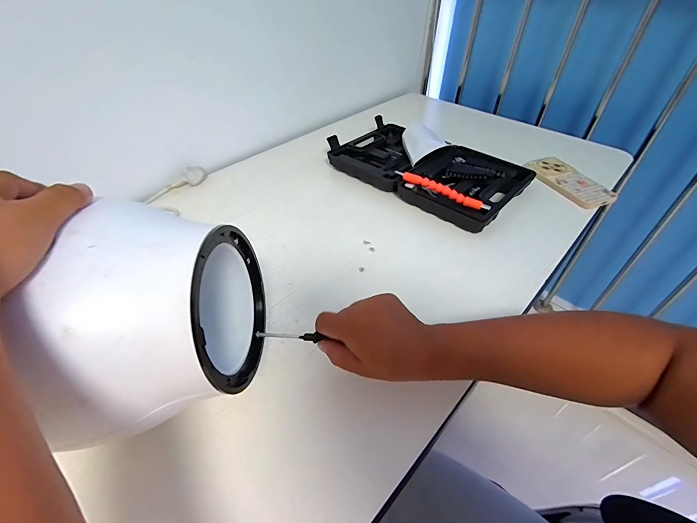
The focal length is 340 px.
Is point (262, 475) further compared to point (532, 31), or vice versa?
point (532, 31)

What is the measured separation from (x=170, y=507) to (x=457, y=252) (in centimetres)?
45.3

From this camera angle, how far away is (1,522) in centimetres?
12.2

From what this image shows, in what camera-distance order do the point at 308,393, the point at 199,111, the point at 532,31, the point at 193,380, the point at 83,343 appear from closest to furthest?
the point at 83,343 → the point at 193,380 → the point at 308,393 → the point at 532,31 → the point at 199,111

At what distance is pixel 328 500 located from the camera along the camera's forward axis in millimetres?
304

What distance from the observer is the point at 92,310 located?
0.20 meters

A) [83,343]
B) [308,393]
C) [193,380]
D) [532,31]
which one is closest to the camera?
[83,343]

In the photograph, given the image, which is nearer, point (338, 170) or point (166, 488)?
point (166, 488)

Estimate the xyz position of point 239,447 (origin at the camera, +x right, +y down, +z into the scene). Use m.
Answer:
(-0.103, 0.176, 0.322)

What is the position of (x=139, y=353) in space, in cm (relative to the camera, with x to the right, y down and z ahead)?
(-12.9, 5.6, 21.0)

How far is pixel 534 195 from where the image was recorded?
2.086 feet

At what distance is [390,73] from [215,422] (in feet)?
3.74

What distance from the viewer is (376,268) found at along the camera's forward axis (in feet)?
1.59

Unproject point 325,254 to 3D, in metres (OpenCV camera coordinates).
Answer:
(-0.035, -0.010, 0.513)

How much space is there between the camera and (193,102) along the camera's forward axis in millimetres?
1119

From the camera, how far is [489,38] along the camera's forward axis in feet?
3.13

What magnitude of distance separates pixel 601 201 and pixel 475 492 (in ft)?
1.70

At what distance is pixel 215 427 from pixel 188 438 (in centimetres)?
2.5

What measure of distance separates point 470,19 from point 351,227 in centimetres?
82.8

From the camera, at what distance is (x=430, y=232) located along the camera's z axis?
54.5cm

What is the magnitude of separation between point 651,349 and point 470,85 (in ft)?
3.27

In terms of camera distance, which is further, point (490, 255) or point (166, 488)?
point (490, 255)

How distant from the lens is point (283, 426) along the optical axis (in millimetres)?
340
